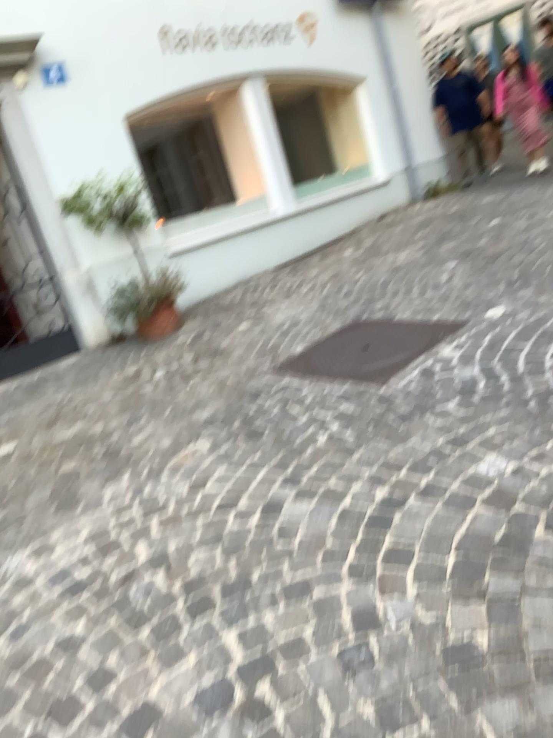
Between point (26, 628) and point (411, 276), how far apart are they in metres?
3.66

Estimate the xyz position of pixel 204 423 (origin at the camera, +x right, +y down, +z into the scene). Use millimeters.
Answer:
(-363, 323, 3201)

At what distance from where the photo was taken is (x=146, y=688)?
1.62m

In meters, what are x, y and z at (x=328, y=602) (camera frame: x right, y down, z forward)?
(0.15, 0.67, 1.74)

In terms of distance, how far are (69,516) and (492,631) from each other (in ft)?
5.80

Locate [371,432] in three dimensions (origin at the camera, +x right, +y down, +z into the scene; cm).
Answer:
(41, 30, 262)

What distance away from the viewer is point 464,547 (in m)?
1.81

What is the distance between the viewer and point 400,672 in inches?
57.7

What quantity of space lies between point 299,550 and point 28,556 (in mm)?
1095

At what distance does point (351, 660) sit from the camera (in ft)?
5.03

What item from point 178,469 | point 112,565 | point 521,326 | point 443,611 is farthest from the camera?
point 521,326

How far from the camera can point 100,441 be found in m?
3.32

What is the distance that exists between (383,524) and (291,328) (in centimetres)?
253

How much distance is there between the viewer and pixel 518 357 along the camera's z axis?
9.32 feet

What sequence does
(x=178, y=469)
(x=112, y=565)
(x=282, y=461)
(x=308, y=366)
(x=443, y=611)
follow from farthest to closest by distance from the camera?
(x=308, y=366)
(x=178, y=469)
(x=282, y=461)
(x=112, y=565)
(x=443, y=611)

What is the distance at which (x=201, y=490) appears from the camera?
2.54 metres

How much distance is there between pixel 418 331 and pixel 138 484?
5.92 ft

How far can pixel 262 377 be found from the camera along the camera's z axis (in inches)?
143

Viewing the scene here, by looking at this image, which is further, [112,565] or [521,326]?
[521,326]

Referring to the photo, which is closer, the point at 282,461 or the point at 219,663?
the point at 219,663

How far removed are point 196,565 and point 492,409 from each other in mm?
1307

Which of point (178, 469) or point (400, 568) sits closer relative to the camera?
point (400, 568)

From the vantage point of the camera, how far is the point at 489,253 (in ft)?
15.5
